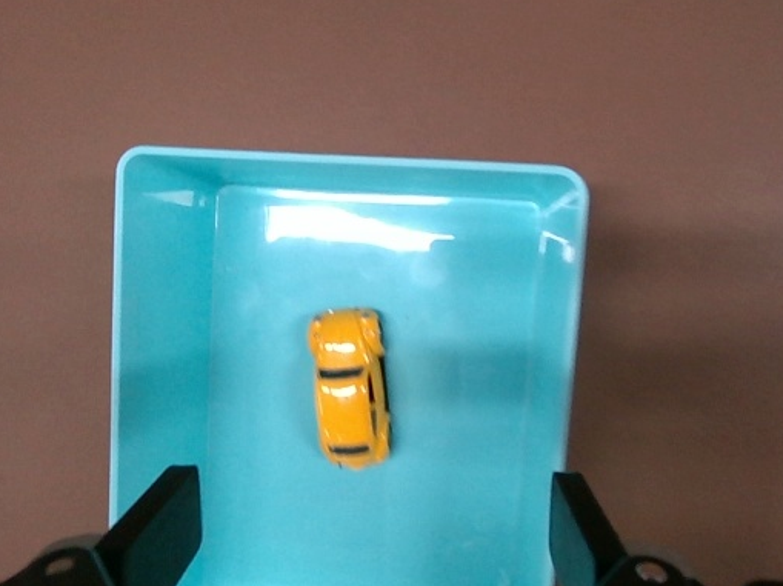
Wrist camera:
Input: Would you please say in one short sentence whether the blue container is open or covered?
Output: The blue container is open at the top.
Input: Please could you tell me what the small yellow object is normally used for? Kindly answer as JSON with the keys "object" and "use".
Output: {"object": "toy car", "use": "playing with or collecting"}
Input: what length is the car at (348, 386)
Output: My estimate is 10.3 cm.
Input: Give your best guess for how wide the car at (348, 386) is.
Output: I'd put it at 4.7 cm.
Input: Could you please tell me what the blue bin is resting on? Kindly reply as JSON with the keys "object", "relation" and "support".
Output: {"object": "blue bin", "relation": "on", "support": "brown surface"}
